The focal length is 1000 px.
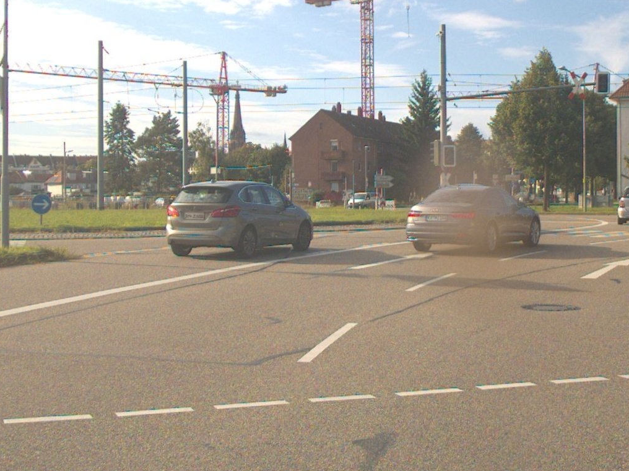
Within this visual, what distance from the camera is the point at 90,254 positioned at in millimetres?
21210

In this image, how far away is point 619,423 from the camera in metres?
6.62

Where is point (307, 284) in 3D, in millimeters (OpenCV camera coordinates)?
(-100, 735, 15680)

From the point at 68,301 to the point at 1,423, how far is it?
22.7ft

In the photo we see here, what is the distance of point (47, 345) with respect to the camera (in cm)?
962

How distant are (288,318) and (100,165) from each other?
4204cm

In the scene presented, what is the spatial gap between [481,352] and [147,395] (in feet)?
10.9

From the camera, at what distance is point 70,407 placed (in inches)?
276

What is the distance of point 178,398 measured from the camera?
7.29 m

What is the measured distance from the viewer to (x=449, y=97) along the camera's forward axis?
4707 cm

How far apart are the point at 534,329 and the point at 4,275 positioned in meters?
9.56

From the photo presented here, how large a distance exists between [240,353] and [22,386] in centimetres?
214

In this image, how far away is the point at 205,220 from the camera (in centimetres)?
2020

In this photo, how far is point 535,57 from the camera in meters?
77.5

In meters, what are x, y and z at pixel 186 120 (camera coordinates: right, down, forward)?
(-7.66, -6.57, 60.28)

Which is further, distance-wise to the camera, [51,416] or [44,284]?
[44,284]

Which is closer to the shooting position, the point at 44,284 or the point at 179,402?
the point at 179,402

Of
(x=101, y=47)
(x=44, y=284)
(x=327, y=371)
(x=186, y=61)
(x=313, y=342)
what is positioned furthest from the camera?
(x=186, y=61)

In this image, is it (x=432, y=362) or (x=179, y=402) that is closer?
(x=179, y=402)

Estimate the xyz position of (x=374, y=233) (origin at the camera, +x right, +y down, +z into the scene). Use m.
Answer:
(1.76, -0.04, 29.03)

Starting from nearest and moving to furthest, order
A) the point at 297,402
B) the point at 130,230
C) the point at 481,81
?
1. the point at 297,402
2. the point at 130,230
3. the point at 481,81

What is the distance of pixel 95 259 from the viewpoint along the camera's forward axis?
1999 cm

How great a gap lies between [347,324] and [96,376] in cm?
373
